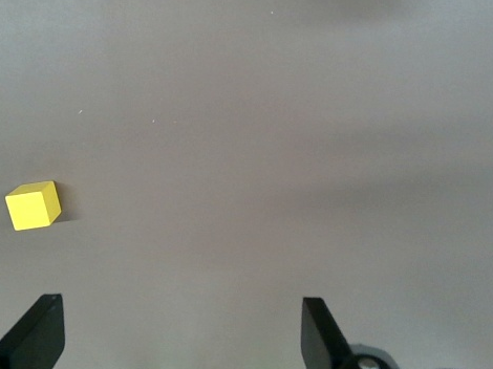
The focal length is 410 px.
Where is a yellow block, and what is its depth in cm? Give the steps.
Position in the image: (35, 205)
Edge pixels: (8, 211), (58, 201)
Size in the image = √((58 - 8)² + (211 - 201)²) = 51 px
Physical size ≈ 6.4 cm
Distance from the camera = focal length · physical size / size in the image = 410 · 6.4 / 51 = 51.5 cm
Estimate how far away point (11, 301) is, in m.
0.621
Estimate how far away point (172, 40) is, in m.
0.528
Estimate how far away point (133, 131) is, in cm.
55.8
